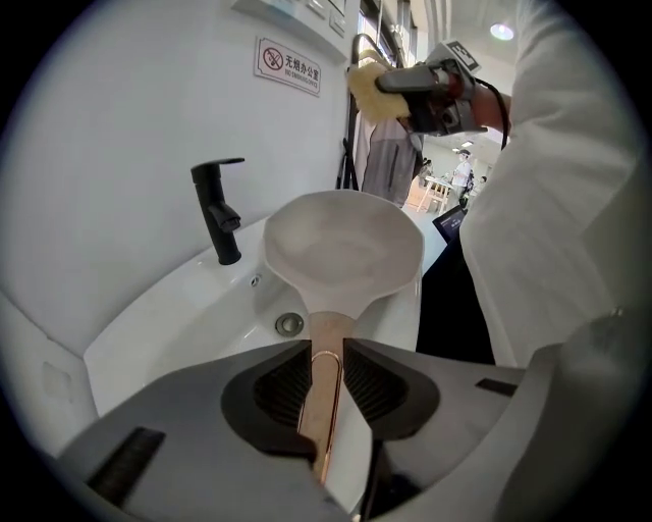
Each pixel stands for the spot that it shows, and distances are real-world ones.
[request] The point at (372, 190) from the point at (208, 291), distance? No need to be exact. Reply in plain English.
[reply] The point at (372, 190) and the point at (208, 291) sit about 84 cm from each other.
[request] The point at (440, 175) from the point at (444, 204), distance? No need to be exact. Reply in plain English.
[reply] The point at (440, 175) and the point at (444, 204) sit about 82 cm from each other.
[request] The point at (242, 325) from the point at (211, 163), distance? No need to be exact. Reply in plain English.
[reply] The point at (242, 325) and the point at (211, 163) sit about 29 cm from each other.
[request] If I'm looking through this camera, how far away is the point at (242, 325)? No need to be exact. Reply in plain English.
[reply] The point at (242, 325) has a depth from the camera of 28 cm.
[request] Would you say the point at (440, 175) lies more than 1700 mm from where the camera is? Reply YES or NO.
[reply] YES.
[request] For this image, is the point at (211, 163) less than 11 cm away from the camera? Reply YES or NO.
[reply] NO.
